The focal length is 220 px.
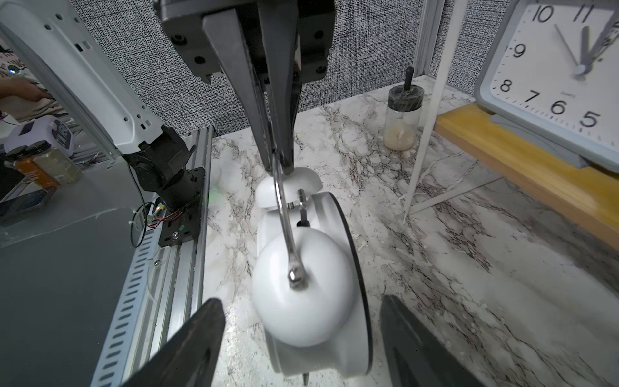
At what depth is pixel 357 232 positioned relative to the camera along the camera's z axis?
35.8 centimetres

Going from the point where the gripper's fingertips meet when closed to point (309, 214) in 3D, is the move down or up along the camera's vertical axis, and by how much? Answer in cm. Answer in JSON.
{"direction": "up", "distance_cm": 3.6}

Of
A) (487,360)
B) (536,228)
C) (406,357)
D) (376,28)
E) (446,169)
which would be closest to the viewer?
(406,357)

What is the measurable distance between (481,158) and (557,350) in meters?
0.203

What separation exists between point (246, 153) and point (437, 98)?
0.466 metres

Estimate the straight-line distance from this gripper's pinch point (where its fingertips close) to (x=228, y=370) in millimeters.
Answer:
240

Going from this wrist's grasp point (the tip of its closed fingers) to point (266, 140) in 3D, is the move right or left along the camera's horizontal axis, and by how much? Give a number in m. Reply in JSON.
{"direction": "left", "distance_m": 0.020}

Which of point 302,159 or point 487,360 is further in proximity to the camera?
point 302,159

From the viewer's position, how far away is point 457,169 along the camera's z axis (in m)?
0.418

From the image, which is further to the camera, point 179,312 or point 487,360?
point 179,312

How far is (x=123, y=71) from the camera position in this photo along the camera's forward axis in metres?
0.582

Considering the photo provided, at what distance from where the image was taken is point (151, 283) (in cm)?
35.3

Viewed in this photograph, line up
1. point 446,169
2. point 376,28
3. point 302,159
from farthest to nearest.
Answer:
1. point 376,28
2. point 302,159
3. point 446,169

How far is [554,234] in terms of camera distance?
302 mm

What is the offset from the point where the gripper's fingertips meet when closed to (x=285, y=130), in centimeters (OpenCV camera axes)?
(-0.9, -7.9, 1.9)

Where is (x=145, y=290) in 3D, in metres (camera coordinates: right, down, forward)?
(-0.250, 0.154, 0.347)

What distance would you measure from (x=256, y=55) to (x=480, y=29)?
73.2cm

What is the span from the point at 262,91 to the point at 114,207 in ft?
1.891

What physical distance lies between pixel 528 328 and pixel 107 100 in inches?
23.24

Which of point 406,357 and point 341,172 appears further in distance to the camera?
point 341,172

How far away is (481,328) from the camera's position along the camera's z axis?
0.807ft

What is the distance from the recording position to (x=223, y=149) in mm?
615

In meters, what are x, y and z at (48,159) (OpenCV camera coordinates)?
(-0.653, -0.067, 0.557)

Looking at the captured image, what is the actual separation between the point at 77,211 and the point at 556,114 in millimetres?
835

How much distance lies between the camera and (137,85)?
60.9 cm

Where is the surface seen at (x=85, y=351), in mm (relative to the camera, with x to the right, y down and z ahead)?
(-299, 211, 299)

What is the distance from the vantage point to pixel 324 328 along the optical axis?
8.7cm
